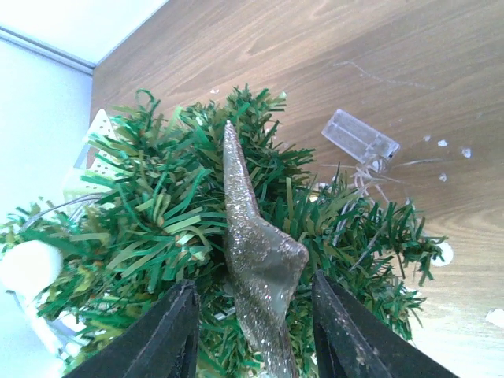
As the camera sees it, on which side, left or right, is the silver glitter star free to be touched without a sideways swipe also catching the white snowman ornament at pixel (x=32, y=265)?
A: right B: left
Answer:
A: right
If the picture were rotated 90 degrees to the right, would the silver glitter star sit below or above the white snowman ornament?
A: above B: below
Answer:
B: below
